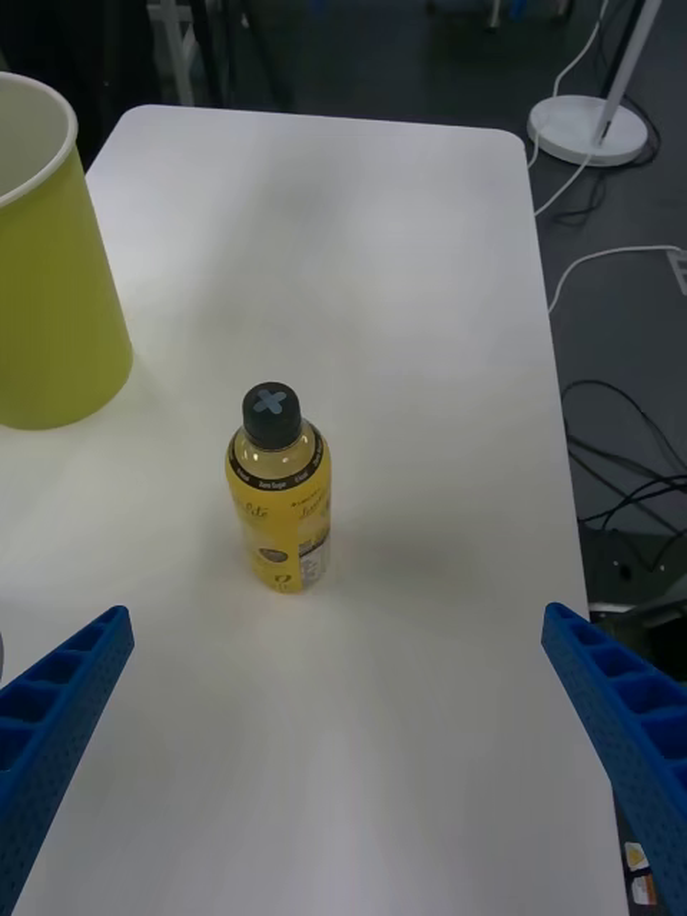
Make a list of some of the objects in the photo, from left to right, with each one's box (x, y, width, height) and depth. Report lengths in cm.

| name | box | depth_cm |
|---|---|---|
| yellow bottle | [225, 382, 106, 211] | 31.0 |
| white round stand base | [528, 96, 120, 71] | 223.8 |
| black cable | [551, 0, 112, 229] | 209.0 |
| black cable | [561, 379, 126, 92] | 148.3 |
| black cable | [567, 431, 94, 48] | 143.6 |
| black cable | [578, 481, 106, 50] | 130.9 |
| black cable | [607, 528, 47, 44] | 103.5 |

